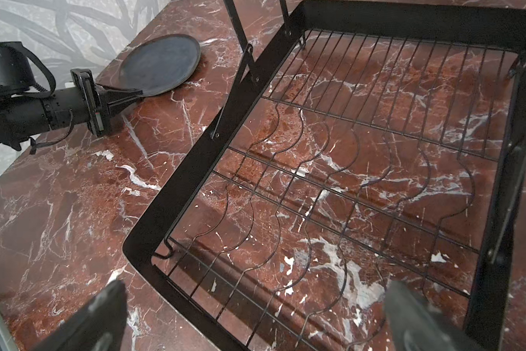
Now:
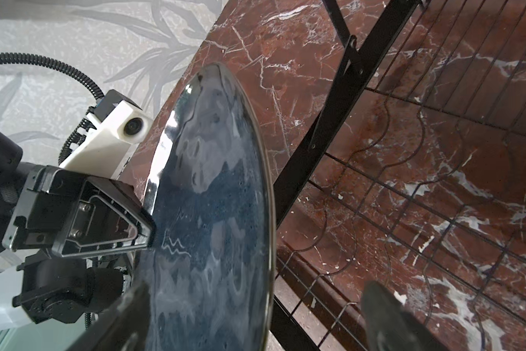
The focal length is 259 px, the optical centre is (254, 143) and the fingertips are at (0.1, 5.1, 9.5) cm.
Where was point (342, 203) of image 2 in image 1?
[242, 191]
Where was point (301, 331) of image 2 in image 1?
[199, 310]
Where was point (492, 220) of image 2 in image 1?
[349, 187]
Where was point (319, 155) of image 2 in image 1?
[222, 147]
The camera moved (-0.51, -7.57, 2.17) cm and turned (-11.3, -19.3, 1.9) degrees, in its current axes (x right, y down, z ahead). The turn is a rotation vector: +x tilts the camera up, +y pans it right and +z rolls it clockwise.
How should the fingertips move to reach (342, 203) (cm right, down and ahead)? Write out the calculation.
Same point in image 1: (242, 191)
Lens distortion: small
Without the rotation = (242, 191) rotated by (11.3, 19.3, -1.9) degrees = (332, 139)
Disparity in y = 139 - 203 = -64 px
Pixels from centre = 139 - 143 = -4 px
Depth = (focal length * move down - pixels from centre * move ahead) / disparity = (259 * (-7.57) - (-4) * 2.17) / (-64) = (-1960.63 - (-8.68)) / (-64) = -1951.95 / (-64) = 30.5 cm
Right of the camera ≈ 10.4 cm
Down from the camera ≈ 6.6 cm
Offset = (right, down, depth) - fingertips = (10.4, 6.6, 30.5) - (0.1, 5.1, 9.5) = (10.3, 1.5, 21.0) cm
Between the fingers? no
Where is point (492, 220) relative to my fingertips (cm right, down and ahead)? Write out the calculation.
Same point in image 1: (349, 187)
Lens distortion: small
Without the rotation = (349, 187) rotated by (11.3, 19.3, -1.9) degrees = (466, 133)
Disparity in y = 133 - 220 = -87 px
Pixels from centre = 133 - 143 = -10 px
Depth = (focal length * move down - pixels from centre * move ahead) / disparity = (259 * (-7.57) - (-10) * 2.17) / (-87) = (-1960.63 - (-21.7)) / (-87) = -1938.93 / (-87) = 22.3 cm
Right of the camera ≈ 20.6 cm
Down from the camera ≈ 6.2 cm
Offset = (right, down, depth) - fingertips = (20.6, 6.2, 22.3) - (0.1, 5.1, 9.5) = (20.5, 1.1, 12.8) cm
Between the fingers? no
